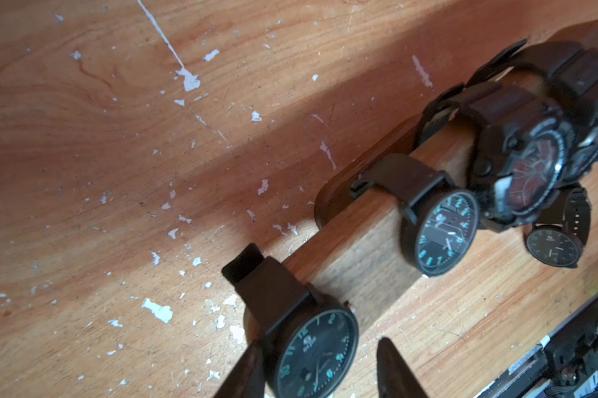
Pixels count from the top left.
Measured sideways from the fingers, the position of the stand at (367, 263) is 21 mm right.
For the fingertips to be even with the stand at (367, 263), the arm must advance 24 mm.
